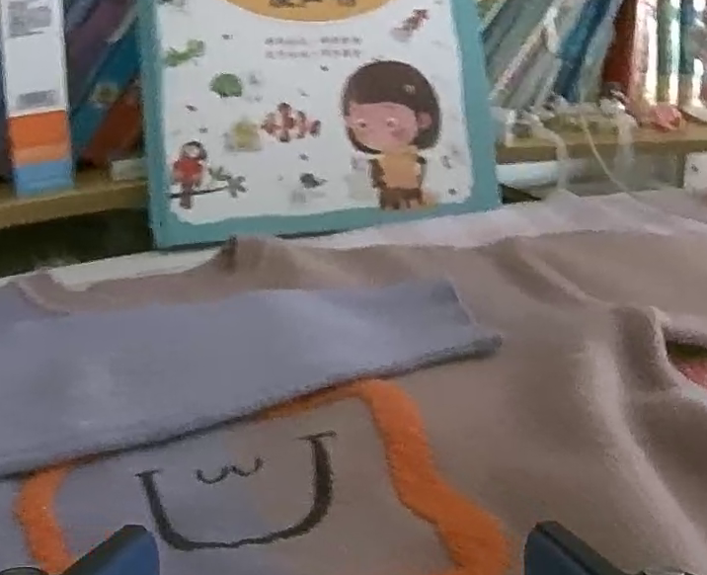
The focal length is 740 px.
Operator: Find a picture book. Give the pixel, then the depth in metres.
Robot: (313, 51), 0.488 m
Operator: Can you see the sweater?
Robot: Yes
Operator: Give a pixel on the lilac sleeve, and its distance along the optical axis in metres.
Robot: (145, 348), 0.313 m
